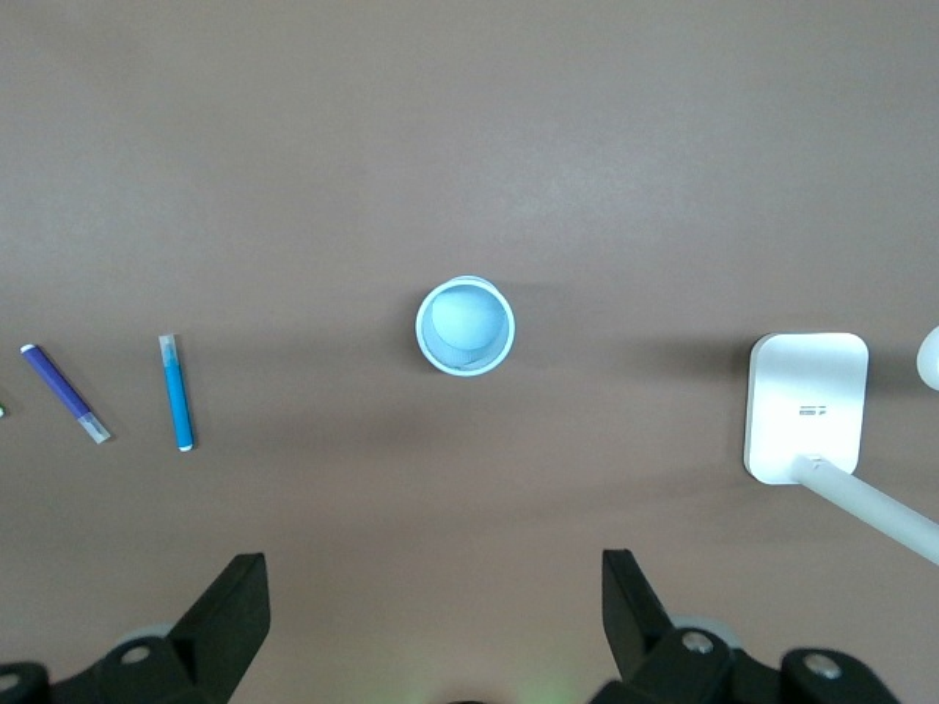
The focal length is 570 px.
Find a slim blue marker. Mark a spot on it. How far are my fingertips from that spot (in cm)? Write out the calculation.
Where the fingertips would meet: at (435, 560), depth: about 16.4 cm
Slim blue marker: at (40, 363), depth: about 61.9 cm
Forward = object depth - fingertip depth = 61.9 - 16.4 = 45.5 cm
Right of the fingertips: about -46.6 cm
Down from the fingertips: about -5.0 cm
Straight-line distance = sqrt(forward^2 + right^2 + down^2) = sqrt(45.5^2 + (-46.6)^2 + (-5.0)^2) = 65.3 cm
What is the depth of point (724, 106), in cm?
56.7
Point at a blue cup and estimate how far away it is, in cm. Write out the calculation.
Position in the image: (464, 326)
Edge pixels: (430, 361), (499, 293)
Size in pixels = sqrt((499 - 430)^2 + (361 - 293)^2) = 97 px
Actual size: about 10.3 cm
Distance from the camera = focal length * actual size / size in pixels = 570 * 10.3 / 97 = 60.5 cm
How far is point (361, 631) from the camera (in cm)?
68.5
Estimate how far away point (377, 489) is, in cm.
65.0
